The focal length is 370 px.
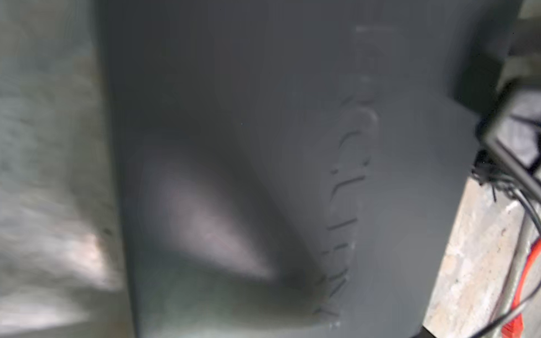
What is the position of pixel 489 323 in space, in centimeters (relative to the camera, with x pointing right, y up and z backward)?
(15.7, -10.4, -27.3)

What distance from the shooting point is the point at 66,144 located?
0.239 ft

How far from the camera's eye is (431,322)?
0.213 m

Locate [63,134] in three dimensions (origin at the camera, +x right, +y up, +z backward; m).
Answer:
(-0.041, 0.006, -0.072)

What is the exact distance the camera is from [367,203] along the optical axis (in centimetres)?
9.3

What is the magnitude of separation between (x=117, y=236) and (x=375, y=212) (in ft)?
0.209

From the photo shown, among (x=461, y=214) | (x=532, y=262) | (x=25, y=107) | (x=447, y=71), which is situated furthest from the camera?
(x=532, y=262)

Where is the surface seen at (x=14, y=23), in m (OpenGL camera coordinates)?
(-0.043, 0.023, -0.061)

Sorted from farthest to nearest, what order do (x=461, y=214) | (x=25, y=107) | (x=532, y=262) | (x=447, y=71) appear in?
(x=532, y=262) > (x=461, y=214) > (x=447, y=71) > (x=25, y=107)

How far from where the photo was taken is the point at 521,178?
0.275 ft

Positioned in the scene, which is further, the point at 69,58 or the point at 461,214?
the point at 461,214

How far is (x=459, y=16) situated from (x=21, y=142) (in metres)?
0.092

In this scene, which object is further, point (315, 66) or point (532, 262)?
point (532, 262)

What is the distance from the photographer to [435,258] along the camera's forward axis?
127 mm

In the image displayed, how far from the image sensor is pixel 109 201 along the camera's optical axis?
82mm

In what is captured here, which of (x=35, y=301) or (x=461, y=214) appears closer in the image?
(x=35, y=301)

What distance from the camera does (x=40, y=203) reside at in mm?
75

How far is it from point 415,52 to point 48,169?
78 mm

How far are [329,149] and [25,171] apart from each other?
6.0 cm

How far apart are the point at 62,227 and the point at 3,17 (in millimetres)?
40

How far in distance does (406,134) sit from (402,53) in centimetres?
1.9

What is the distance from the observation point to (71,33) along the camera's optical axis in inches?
2.60

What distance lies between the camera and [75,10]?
6.5 centimetres
